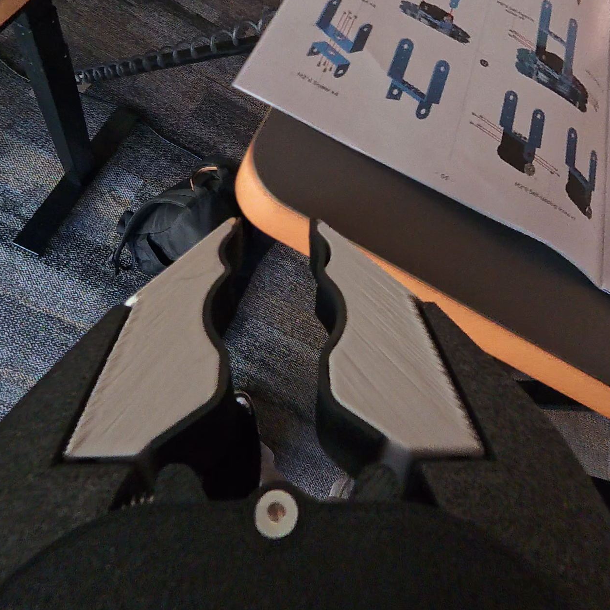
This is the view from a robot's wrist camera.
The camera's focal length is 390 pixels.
camera-to-point at (x=238, y=358) distance (cm) = 122.0
camera-to-point at (x=112, y=366) distance (cm) = 7.7
camera-to-point at (x=186, y=201) distance (cm) = 80.3
camera-to-point at (x=250, y=446) distance (cm) = 103.3
camera-to-point at (x=243, y=185) distance (cm) = 16.8
camera-to-point at (x=605, y=55) distance (cm) = 26.0
